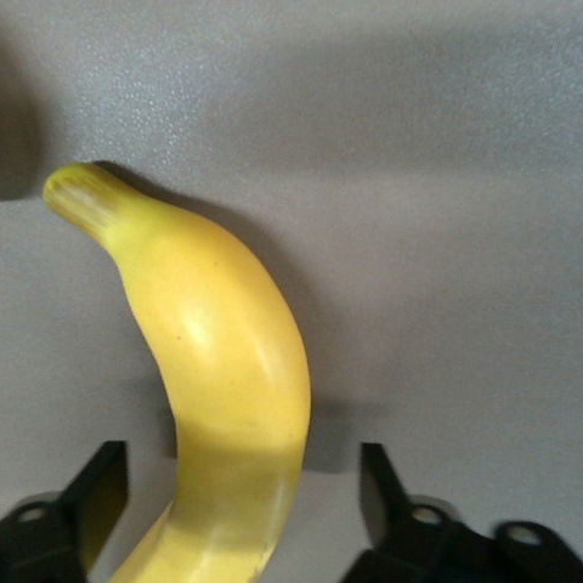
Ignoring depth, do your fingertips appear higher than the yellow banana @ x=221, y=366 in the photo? no
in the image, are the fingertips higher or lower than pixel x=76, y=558 higher
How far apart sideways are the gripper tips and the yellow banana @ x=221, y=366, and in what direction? 2 millimetres left
